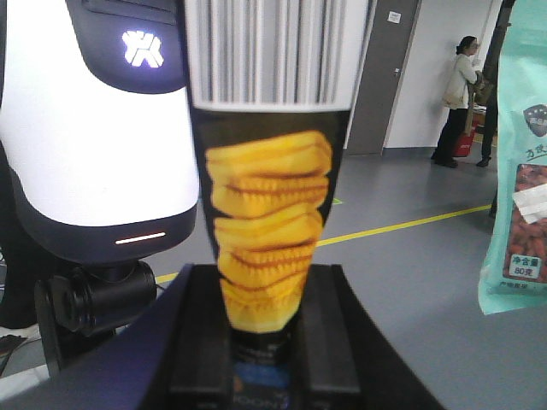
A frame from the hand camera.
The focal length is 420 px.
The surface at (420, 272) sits 2.411 m from the camera.
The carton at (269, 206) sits 0.078 m from the camera.
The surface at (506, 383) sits 1.603 m from the camera.
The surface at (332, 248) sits 2.563 m from the camera.
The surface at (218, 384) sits 0.076 m from the camera.
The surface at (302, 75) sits 0.073 m from the camera.
